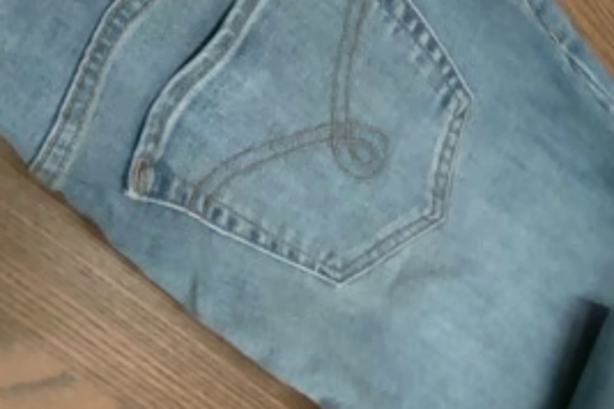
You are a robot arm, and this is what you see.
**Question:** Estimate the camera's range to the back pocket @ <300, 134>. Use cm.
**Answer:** 33.3 cm

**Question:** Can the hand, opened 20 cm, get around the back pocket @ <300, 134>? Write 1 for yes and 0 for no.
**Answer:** 1

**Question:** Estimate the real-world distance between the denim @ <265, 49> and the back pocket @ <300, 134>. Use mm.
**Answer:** 40 mm

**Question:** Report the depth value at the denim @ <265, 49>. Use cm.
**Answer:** 32.1 cm

